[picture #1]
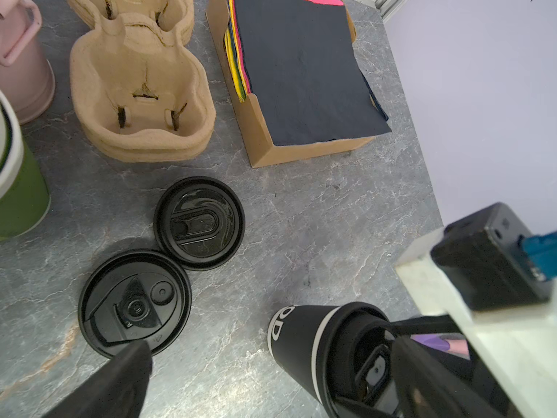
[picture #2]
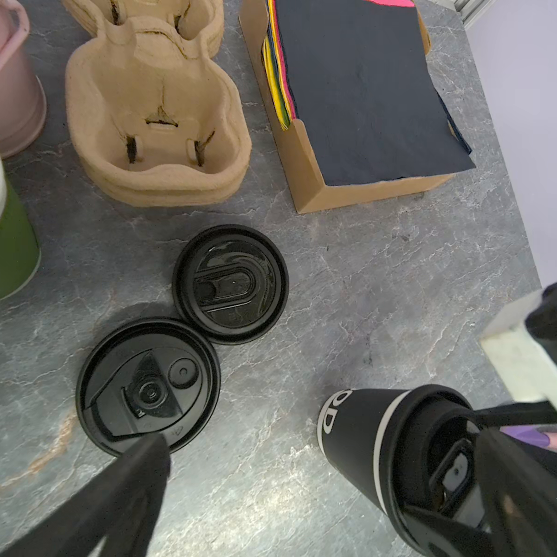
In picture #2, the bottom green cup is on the left.
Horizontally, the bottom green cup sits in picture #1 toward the left.
